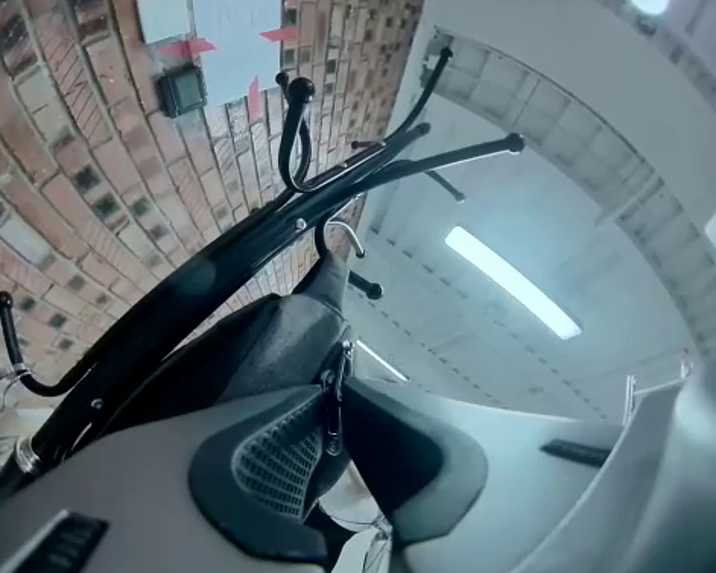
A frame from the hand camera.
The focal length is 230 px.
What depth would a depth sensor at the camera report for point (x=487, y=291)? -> Approx. 2.13 meters.
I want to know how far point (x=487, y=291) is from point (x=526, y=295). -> Approx. 0.78 meters.
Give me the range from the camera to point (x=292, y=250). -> Approx. 1.19 meters.
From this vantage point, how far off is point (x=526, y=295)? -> Approx. 1.36 meters.
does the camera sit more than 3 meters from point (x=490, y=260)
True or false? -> False.
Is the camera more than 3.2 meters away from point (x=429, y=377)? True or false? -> True.
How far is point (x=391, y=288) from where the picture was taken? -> Approx. 3.09 meters.
